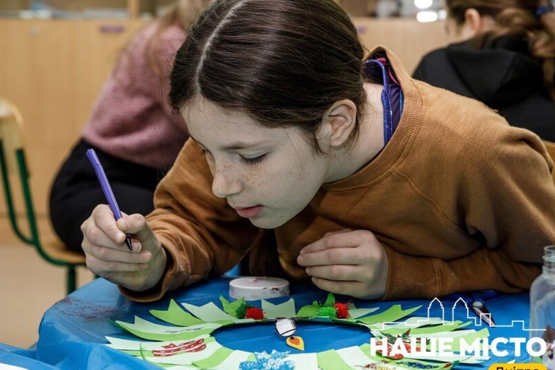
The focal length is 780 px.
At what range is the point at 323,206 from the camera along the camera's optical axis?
1.11m

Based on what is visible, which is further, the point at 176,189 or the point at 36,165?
the point at 36,165

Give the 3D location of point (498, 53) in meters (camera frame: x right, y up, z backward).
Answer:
(0.52, 0.31, -1.84)

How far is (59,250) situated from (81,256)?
9cm

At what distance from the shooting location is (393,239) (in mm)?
1107

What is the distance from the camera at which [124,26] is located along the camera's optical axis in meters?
3.70

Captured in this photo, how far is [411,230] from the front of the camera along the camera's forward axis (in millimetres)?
1088

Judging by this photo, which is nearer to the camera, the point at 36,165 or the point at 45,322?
the point at 45,322

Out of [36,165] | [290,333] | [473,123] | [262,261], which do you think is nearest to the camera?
[290,333]

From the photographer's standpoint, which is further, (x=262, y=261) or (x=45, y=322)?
(x=262, y=261)

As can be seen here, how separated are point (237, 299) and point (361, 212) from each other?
0.69ft

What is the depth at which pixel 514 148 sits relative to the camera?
1.02 meters

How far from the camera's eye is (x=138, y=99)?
2.13 m

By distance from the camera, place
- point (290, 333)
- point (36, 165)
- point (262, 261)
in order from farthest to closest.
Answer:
point (36, 165), point (262, 261), point (290, 333)

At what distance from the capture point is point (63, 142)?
12.7ft

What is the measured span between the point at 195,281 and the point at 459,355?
0.47 meters

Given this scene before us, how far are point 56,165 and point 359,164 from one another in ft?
10.0

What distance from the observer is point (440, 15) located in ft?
12.1

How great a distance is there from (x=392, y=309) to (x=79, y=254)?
1.30 metres

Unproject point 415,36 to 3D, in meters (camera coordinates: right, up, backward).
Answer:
(0.64, 0.69, -3.63)

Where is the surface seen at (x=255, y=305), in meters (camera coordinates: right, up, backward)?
(-0.03, -0.16, -1.01)

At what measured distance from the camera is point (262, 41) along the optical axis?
91 cm

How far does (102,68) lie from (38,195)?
732 millimetres
